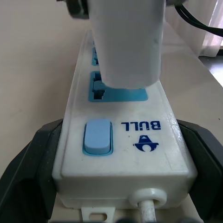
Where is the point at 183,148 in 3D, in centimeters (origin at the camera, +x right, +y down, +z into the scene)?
(3.1, 1.6, 8.0)

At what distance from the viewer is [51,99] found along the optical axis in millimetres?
149

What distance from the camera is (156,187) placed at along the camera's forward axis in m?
0.076

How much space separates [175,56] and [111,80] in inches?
6.77

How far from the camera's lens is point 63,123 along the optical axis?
0.297 ft

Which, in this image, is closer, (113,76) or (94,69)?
(113,76)

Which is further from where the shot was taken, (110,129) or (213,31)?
(213,31)

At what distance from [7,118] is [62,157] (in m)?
0.082

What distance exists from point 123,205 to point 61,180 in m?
0.034

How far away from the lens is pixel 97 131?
81mm

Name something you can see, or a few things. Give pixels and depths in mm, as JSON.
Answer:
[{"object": "charger", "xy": [130, 42], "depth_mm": 59}, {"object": "strip", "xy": [122, 140], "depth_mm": 82}]

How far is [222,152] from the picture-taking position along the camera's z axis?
2.77 inches

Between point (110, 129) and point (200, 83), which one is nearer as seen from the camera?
point (110, 129)

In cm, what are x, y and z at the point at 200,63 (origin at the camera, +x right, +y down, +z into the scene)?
(9.6, -5.2, 20.5)

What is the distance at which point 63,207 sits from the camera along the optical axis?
88mm

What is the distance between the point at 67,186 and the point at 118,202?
25mm

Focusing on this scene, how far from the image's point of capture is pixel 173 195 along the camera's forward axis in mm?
80

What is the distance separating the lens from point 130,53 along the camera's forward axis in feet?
0.201
